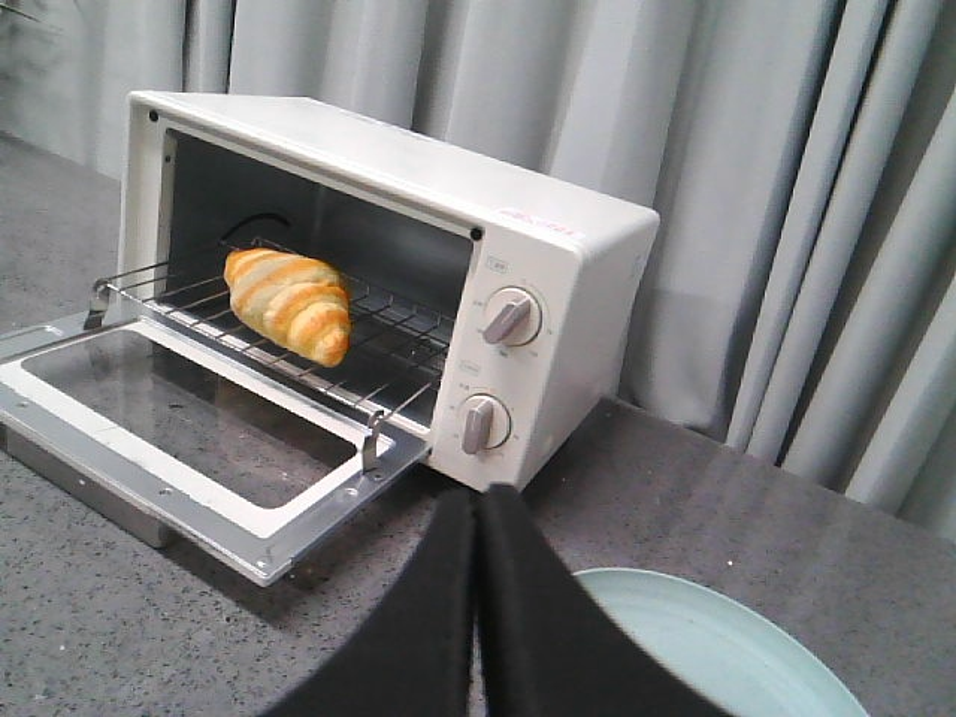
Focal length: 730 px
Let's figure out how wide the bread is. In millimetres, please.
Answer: 64 mm
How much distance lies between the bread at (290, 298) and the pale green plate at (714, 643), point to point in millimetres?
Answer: 342 mm
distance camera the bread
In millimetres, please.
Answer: 493 mm
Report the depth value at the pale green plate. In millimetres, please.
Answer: 434 mm
